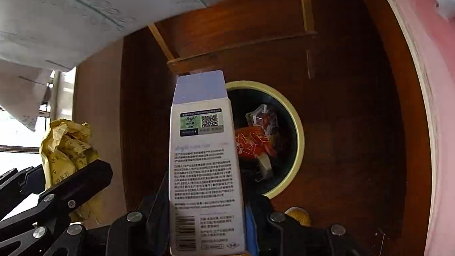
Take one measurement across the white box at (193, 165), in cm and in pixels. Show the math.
Actual size: about 3.6 cm
Edge pixels: (168, 167), (238, 163)
Apparent size = sqrt((238 - 168)^2 + (167 - 163)^2) = 70 px
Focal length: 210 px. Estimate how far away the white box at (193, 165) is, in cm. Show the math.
Distance from the camera = focal length * actual size / apparent size = 210 * 3.6 / 70 = 10.8 cm
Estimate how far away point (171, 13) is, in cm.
13.9
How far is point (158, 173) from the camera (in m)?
0.743
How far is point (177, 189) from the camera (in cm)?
9.9
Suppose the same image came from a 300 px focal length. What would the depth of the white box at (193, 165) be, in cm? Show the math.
Distance from the camera = focal length * actual size / apparent size = 300 * 3.6 / 70 = 15.4 cm
